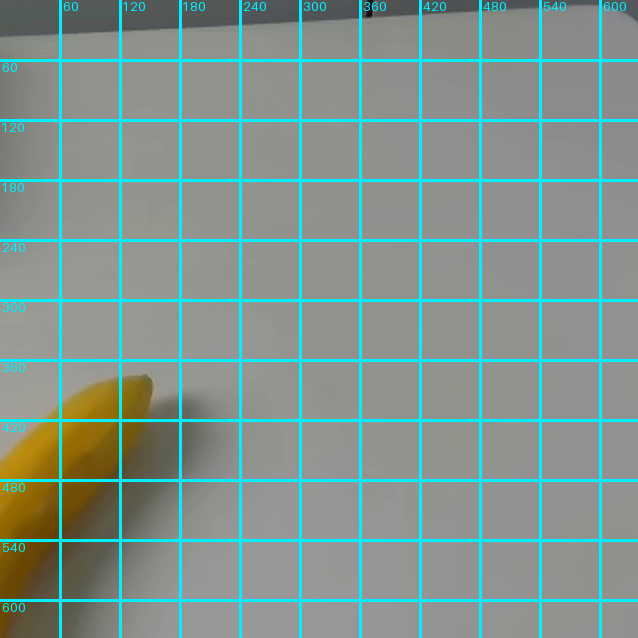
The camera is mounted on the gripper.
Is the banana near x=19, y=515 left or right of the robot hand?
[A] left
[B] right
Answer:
A
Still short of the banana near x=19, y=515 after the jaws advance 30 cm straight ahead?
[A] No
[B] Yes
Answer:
A
